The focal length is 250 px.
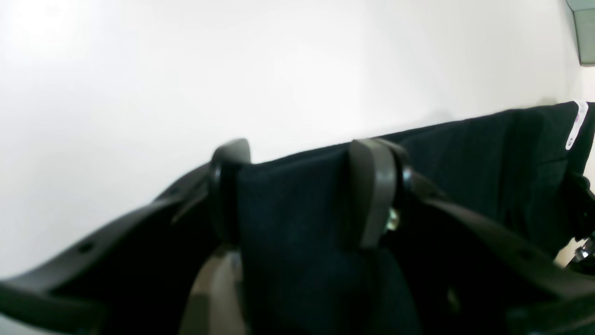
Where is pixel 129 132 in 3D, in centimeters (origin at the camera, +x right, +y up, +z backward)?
(-6.1, 1.3, -8.8)

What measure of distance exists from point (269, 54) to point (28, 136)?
8.8 cm

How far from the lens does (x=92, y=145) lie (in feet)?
0.27

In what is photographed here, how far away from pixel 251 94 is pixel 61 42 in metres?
0.06

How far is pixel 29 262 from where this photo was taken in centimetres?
7.8

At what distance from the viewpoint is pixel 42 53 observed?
0.252ft

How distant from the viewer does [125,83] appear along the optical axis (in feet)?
0.28

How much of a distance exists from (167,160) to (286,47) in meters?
0.07

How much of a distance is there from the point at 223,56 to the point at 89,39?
0.04m

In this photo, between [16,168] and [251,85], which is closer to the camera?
[16,168]

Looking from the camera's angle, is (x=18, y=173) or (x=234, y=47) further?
(x=234, y=47)

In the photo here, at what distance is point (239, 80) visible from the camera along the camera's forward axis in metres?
0.10

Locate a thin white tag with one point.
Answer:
(576,124)

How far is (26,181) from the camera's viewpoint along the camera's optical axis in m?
0.08

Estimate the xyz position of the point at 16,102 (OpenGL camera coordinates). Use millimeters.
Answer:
(-87, 21, -74)

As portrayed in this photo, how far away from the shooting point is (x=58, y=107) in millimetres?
79

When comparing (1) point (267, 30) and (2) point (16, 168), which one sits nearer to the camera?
(2) point (16, 168)

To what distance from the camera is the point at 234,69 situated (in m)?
0.10
